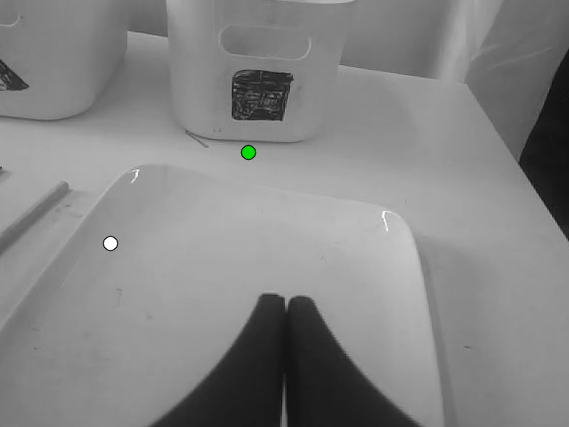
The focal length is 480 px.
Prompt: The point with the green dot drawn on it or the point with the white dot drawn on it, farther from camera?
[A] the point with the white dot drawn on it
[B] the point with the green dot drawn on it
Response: [B] the point with the green dot drawn on it

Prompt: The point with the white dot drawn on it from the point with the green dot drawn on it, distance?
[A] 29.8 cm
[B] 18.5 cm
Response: [B] 18.5 cm

